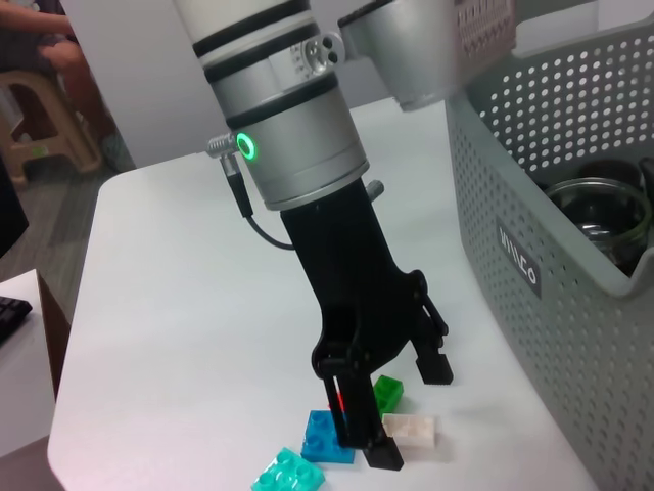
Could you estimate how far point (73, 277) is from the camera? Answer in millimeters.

1875

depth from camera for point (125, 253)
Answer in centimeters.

59.5

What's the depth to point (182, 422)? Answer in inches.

16.6

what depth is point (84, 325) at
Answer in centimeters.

52.4

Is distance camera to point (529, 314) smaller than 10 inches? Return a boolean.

false

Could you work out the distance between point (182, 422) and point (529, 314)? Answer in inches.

9.4

